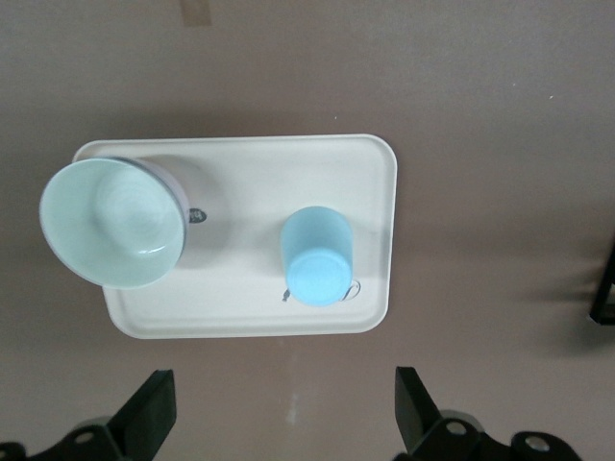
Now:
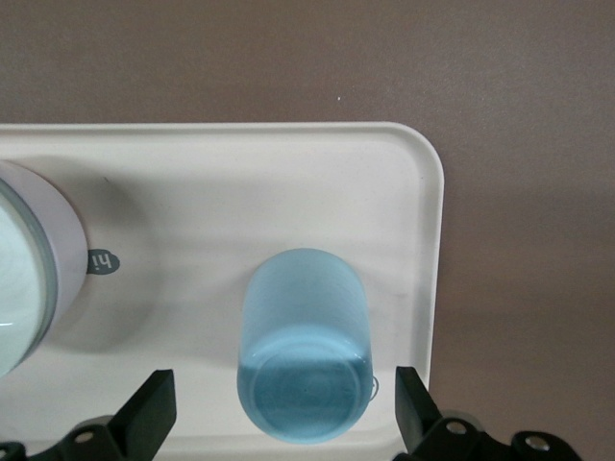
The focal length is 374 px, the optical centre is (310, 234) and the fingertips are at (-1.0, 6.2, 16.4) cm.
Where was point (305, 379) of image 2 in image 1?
[318, 274]
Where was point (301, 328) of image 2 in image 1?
[315, 249]
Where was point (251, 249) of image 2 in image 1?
[284, 207]
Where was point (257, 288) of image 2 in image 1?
[289, 230]
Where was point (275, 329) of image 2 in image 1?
[302, 251]
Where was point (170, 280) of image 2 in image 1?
[236, 226]
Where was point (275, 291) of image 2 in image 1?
[300, 231]
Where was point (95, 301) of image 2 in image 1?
[193, 238]
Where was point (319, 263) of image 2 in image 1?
[324, 214]
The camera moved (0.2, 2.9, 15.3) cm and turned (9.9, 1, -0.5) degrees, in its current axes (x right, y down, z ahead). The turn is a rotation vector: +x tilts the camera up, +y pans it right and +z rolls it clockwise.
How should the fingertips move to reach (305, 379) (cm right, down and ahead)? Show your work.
Match in image 1: (318, 274)
Lens distortion: small
Without the rotation = (318, 274) rotated by (-9.9, -1, 0.5) degrees = (311, 341)
Shift in y = 341 − 379 = -38 px
Pixels from centre = 341 − 234 = 107 px
Depth = (focal length × move down − pixels from centre × move ahead) / shift = (374 × 2.9 − 107 × 15.3) / (-38) = (1084.6 − 1637.1) / (-38) = -552.5 / (-38) = 14.5 cm
Right of the camera = (x − centre x) × depth / focal length = (305 − 310) × 14.5 / 374 = -0.2 cm
Down from the camera = (y − centre y) × depth / focal length = (379 − 234) × 14.5 / 374 = 5.6 cm
From the fingertips = (right, down, depth) − fingertips = (-0.2, 5.6, 14.5) − (-1.0, 6.2, 16.4) = (0.8, -0.6, -1.9) cm
If I closed now, would that point be between the fingertips? yes
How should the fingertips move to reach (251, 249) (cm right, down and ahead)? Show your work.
Match in image 1: (284, 207)
Lens distortion: small
Without the rotation = (284, 207) rotated by (-9.9, -1, 0.5) degrees = (277, 272)
Shift in x = 277 − 251 = 26 px
Pixels from centre = 277 − 310 = -33 px
Depth = (focal length × move right − pixels from centre × move ahead) / shift = (374 × 0.2 − (-33) × 15.3) / 26 = (74.8 − (-504.9)) / 26 = 579.7 / 26 = 22.3 cm
Right of the camera = (x − centre x) × depth / focal length = (251 − 310) × 22.3 / 374 = -3.5 cm
Down from the camera = (y − centre y) × depth / focal length = (249 − 234) × 22.3 / 374 = 0.9 cm
From the fingertips = (right, down, depth) − fingertips = (-3.5, 0.9, 22.3) − (-1.0, 6.2, 16.4) = (-2.5, -5.3, 5.9) cm
If I closed now, would that point be between the fingertips? no
